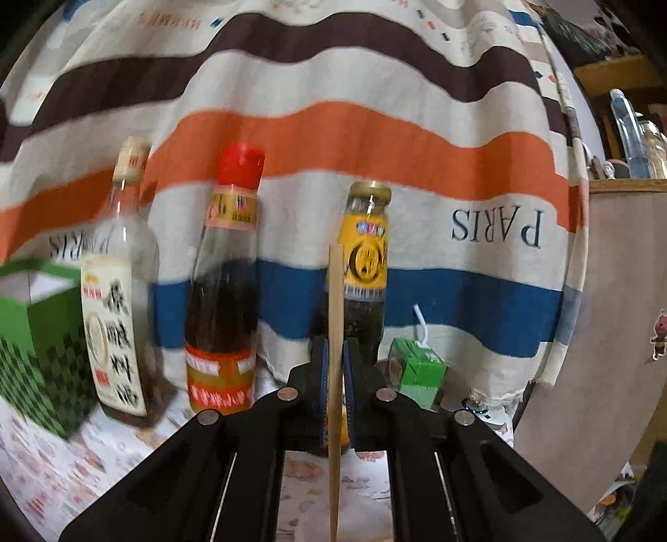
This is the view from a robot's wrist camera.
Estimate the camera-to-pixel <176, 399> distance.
around 228 mm

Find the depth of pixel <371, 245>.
around 186 mm

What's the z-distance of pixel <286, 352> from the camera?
around 222 mm

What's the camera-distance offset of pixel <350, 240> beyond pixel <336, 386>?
around 70 mm

